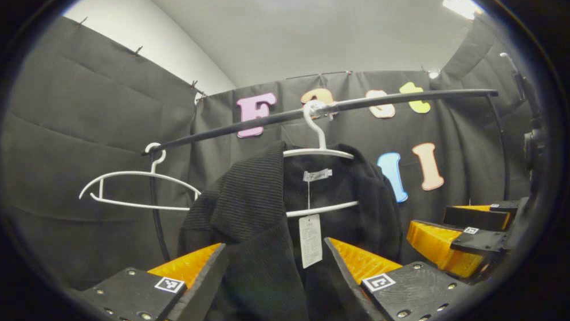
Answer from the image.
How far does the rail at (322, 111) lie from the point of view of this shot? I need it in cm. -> Measured from the camera, the rail at (322, 111) is 29.8 cm away.
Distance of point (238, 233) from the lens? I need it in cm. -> From the lens, point (238, 233) is about 18.0 cm away.
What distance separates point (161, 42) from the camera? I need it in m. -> From where the picture was taken, point (161, 42) is about 1.180 m away.
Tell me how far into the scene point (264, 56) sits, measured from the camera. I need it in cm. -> The estimated depth of point (264, 56) from the camera is 219.2 cm.
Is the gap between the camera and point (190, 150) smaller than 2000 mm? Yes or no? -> Yes.
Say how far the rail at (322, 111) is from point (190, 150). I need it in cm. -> Taking depth into account, the rail at (322, 111) and point (190, 150) are 108.8 cm apart.
